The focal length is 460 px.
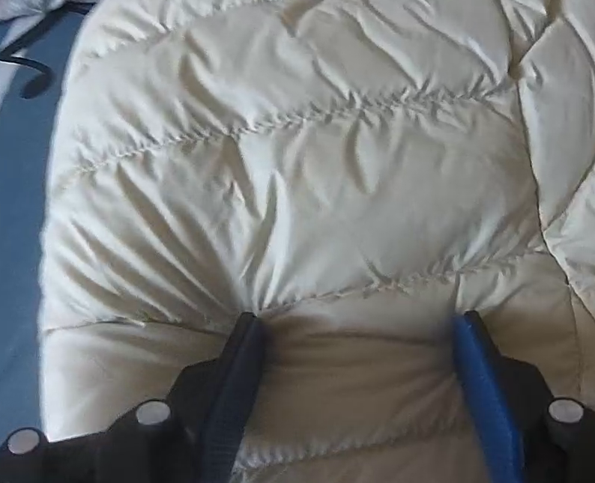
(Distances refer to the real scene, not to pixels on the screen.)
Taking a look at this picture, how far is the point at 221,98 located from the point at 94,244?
49mm

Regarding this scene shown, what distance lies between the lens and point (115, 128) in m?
0.113

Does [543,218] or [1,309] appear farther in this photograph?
[1,309]

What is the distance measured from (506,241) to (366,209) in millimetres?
39

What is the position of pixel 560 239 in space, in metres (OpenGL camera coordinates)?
(0.072, 0.000, -0.112)

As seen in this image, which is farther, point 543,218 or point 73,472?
point 543,218

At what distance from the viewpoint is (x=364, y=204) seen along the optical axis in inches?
4.20

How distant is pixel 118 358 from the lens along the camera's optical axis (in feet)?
0.329

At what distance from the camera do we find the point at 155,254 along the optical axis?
109 millimetres

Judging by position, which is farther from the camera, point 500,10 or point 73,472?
point 500,10

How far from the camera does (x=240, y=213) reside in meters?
0.110

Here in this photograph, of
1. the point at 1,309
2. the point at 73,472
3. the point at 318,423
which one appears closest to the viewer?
the point at 73,472

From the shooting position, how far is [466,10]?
0.108 m

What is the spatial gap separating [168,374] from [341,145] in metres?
0.067

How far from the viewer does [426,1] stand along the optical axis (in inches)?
4.30

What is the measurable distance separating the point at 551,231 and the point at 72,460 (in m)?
0.125

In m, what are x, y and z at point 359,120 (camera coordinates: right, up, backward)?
(0.015, 0.029, -0.108)

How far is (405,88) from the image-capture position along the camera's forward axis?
0.107 metres

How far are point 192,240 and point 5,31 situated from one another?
0.326m

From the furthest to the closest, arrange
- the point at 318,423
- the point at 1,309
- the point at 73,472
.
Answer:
the point at 1,309
the point at 318,423
the point at 73,472

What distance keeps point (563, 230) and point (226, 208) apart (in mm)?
90

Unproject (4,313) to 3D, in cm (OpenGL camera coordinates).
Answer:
(-14.8, -3.7, -19.5)

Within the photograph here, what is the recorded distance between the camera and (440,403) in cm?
10.3
